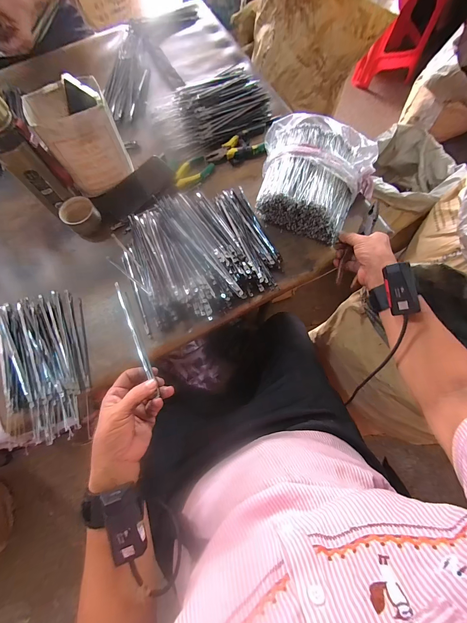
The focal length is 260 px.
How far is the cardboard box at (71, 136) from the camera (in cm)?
48.4
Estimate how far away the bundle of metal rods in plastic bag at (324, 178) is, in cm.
50.5
